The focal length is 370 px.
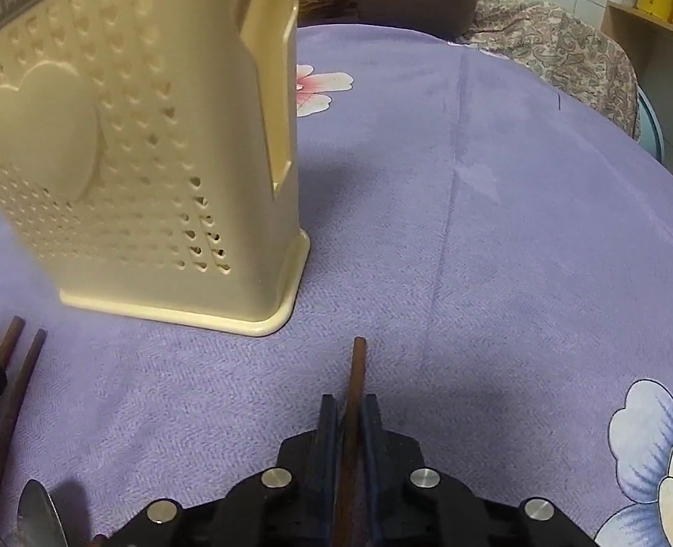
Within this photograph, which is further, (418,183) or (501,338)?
(418,183)

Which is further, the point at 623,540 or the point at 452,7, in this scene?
the point at 452,7

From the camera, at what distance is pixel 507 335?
0.472 feet

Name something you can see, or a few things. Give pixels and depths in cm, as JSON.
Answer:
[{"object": "round table", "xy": [528, 226], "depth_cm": 18.9}, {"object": "thinner chopstick", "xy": [359, 364], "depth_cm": 13.8}]

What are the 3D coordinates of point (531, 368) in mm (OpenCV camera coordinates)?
(80, 37, 133)

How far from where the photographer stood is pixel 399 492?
7.0 cm

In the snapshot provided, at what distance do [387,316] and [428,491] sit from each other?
90 millimetres

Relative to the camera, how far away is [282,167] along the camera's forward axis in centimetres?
12.6

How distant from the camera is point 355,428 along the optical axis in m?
0.12

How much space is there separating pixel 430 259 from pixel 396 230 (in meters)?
0.02

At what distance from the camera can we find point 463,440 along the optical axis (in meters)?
0.12

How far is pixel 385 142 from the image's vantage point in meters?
0.24

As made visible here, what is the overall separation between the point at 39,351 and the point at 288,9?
18.6cm

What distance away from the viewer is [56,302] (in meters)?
0.16

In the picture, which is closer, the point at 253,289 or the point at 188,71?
the point at 188,71

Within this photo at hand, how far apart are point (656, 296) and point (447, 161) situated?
0.16 metres

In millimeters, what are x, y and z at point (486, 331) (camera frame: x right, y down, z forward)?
(63, 24, 146)

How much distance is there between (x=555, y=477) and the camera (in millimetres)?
103
